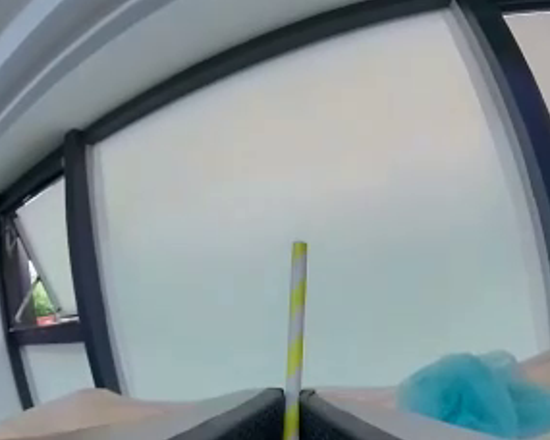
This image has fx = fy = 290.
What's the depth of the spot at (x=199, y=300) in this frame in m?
about 0.982 meters

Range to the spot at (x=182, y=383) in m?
about 0.983 meters

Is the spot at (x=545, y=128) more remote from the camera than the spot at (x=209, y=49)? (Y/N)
N

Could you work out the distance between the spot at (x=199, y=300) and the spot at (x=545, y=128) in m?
about 1.194 meters

